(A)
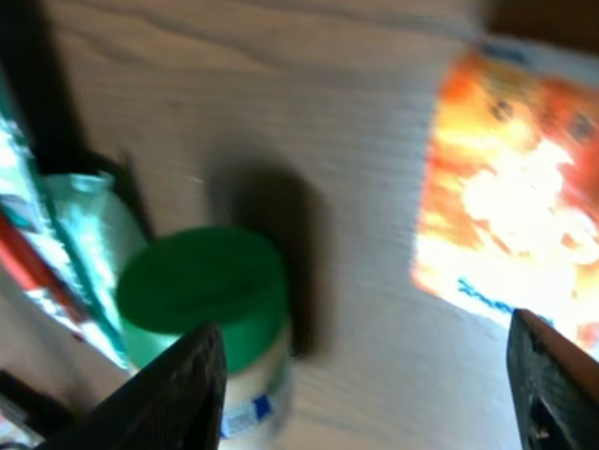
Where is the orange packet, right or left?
Right.
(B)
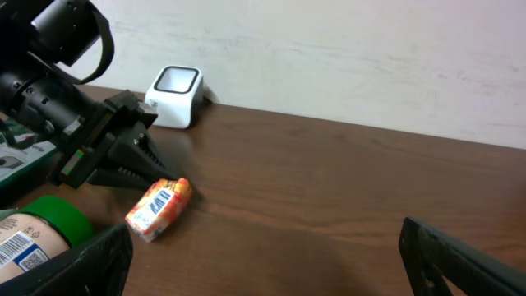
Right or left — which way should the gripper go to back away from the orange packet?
Right.
